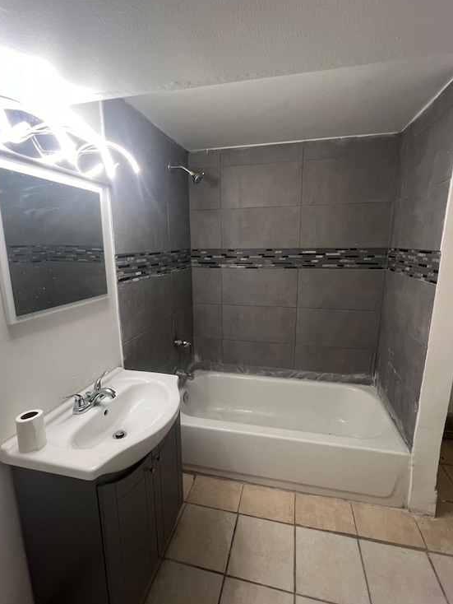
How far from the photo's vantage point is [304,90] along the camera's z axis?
134 cm

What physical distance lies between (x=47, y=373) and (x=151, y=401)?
45 centimetres

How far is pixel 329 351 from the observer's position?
7.25ft

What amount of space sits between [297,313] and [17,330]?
1.80 m

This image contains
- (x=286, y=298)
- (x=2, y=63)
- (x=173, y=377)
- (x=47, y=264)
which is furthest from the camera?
(x=286, y=298)

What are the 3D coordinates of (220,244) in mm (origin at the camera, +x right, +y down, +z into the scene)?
(-44, -462, 2238)

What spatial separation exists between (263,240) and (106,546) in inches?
75.3

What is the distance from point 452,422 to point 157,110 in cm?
290

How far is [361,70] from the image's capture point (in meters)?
1.18

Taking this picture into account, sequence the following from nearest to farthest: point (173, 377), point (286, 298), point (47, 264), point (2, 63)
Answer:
1. point (2, 63)
2. point (47, 264)
3. point (173, 377)
4. point (286, 298)

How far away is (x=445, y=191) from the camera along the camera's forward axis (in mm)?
1251

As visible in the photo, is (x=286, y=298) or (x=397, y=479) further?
(x=286, y=298)

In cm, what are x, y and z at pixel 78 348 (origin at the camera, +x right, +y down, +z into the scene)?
(-65, 20, 122)

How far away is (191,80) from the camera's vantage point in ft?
2.80

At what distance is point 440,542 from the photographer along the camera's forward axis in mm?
1324

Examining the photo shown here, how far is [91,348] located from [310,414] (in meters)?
1.74

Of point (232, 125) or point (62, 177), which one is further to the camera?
point (232, 125)

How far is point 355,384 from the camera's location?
7.16ft

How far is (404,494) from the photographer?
59.1 inches

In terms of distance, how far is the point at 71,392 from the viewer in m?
1.19

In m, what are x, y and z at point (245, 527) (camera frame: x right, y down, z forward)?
(0.10, 1.16, 1.42)

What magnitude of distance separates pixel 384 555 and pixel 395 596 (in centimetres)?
16

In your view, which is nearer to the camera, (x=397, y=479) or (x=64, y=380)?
(x=64, y=380)
